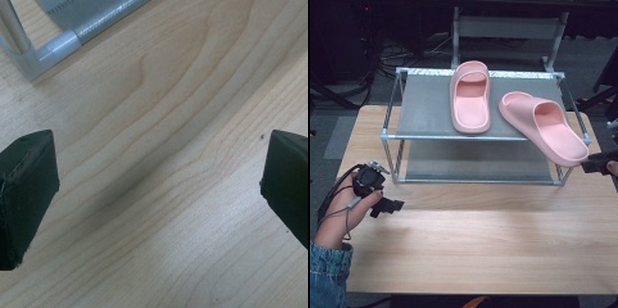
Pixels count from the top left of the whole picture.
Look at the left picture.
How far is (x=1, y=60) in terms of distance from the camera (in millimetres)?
149

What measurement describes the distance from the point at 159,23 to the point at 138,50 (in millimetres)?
23

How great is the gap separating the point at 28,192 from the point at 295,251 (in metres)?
0.146

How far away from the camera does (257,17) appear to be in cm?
18.0

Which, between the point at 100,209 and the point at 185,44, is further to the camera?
the point at 185,44

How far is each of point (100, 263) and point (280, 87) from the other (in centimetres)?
14.6

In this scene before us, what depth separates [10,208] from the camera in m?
0.069

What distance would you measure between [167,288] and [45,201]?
0.280 ft

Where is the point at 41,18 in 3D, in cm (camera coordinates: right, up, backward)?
(-6.5, 7.8, -15.6)

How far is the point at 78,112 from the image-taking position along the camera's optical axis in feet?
0.496

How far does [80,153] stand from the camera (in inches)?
5.81

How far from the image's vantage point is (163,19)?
0.169 meters

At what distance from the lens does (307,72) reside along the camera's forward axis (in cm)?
17.9

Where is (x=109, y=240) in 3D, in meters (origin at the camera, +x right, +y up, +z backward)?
(-0.023, -0.045, -0.143)

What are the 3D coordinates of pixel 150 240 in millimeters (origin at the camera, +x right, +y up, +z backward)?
(-2, -45, -146)

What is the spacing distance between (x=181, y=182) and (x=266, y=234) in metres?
0.055

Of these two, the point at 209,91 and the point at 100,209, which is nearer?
the point at 100,209

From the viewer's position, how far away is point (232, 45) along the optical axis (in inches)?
6.82

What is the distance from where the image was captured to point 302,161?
84 mm

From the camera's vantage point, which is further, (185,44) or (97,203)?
(185,44)

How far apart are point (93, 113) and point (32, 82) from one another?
0.037 m
